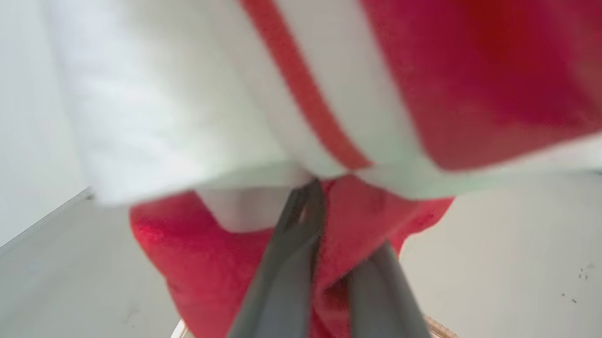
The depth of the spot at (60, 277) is 70 centimetres.
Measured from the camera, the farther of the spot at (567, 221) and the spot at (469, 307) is the spot at (567, 221).
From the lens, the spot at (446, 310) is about 56 centimetres away.
